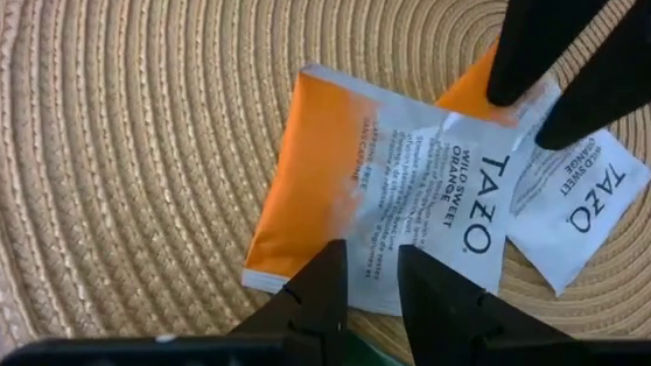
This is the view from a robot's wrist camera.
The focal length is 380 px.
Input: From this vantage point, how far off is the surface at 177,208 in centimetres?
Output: 9.7
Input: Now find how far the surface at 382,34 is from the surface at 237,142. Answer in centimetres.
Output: 6.3
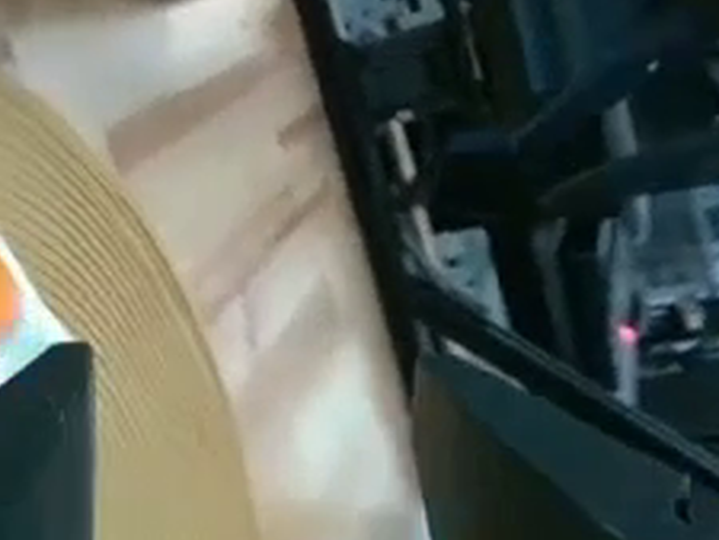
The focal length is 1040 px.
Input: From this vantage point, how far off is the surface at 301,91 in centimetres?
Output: 62.3
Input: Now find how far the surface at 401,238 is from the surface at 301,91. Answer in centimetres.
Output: 11.9
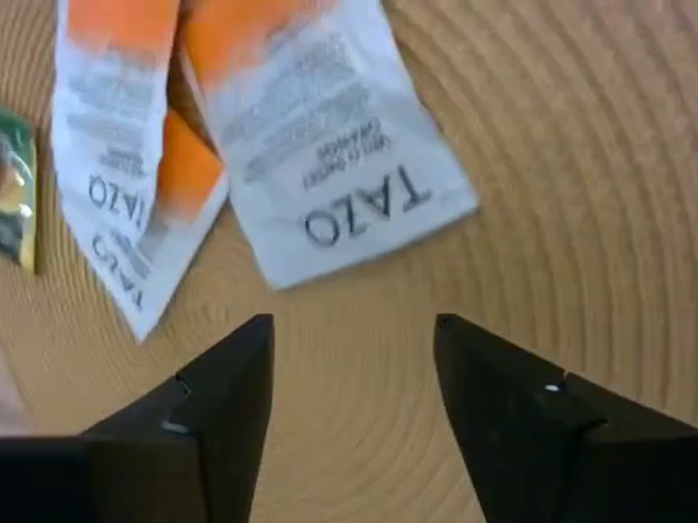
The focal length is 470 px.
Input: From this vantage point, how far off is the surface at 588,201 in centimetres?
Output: 9.8
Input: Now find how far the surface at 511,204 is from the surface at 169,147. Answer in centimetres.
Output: 10.3
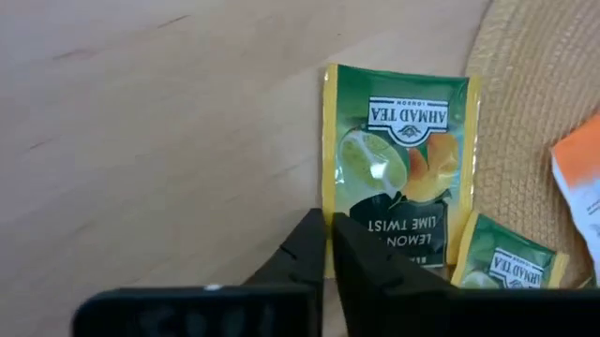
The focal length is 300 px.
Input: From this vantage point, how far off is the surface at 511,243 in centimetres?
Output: 11.7
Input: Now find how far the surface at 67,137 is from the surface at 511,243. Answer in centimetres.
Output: 15.3
